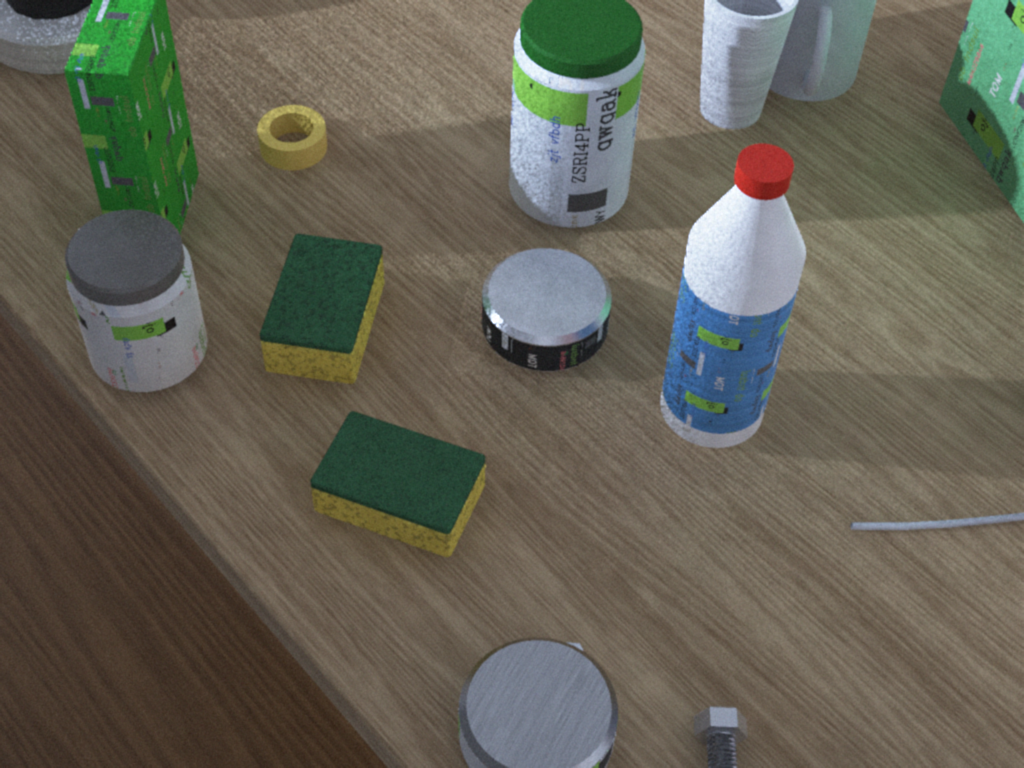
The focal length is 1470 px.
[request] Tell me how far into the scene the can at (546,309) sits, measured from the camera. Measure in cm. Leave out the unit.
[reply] 95.2
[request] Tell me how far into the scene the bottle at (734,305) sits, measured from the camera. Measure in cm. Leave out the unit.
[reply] 82.5
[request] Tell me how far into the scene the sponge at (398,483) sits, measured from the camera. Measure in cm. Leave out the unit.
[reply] 86.9
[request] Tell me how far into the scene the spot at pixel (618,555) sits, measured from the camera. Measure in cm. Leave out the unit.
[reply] 88.0
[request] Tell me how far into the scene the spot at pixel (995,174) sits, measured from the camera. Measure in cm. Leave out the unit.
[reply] 108.3
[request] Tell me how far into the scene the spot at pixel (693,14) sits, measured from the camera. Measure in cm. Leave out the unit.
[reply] 119.9
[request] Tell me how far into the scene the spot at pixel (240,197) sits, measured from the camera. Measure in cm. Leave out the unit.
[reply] 105.6
